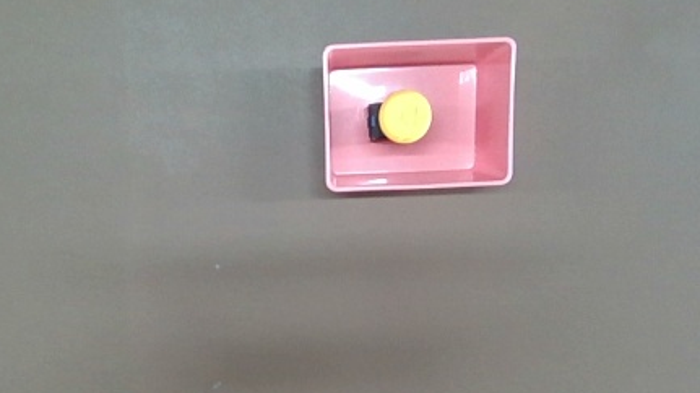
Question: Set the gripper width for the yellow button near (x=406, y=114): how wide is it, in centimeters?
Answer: roughly 4 cm

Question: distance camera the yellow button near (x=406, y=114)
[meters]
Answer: Approximately 0.46 m.

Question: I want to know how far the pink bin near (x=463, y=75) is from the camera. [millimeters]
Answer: Close to 533 mm.

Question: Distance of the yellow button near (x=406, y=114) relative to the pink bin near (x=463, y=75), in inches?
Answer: Around 4 in, point to point.

